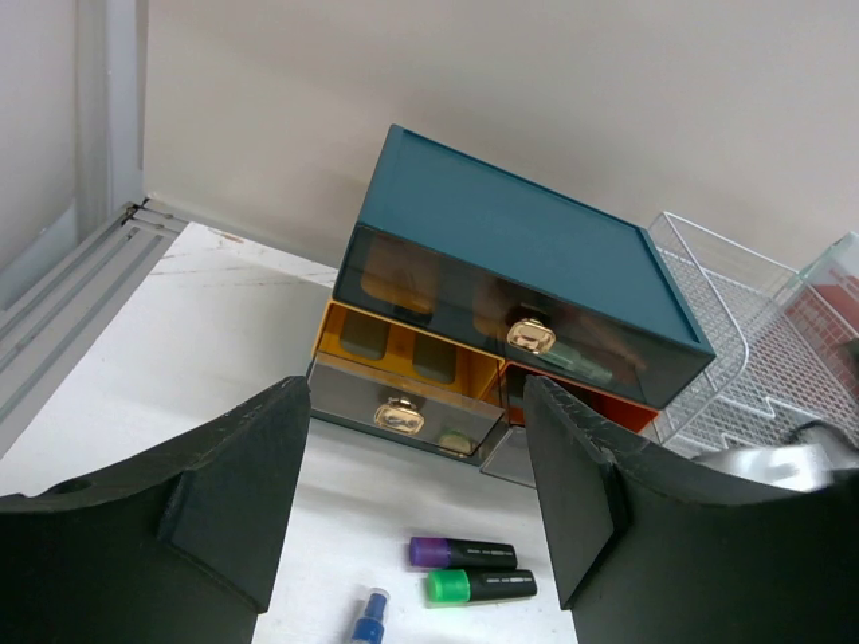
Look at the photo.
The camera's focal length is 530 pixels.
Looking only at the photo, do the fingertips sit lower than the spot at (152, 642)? No.
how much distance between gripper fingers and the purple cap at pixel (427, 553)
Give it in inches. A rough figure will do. Around 14 in, I'd say.
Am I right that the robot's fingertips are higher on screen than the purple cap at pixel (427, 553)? Yes.
